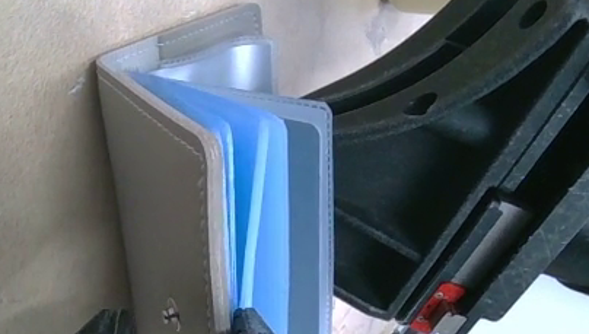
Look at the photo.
Is point (x=341, y=66) at a shallower depth than point (x=461, y=318)?
no

Is point (x=277, y=28) at a shallower depth than point (x=187, y=272)?
no

Is point (x=244, y=251) at a shallower depth than point (x=34, y=254)?
yes

How far is point (x=553, y=44) from me, looking through this camera?
approx. 15.5 centimetres

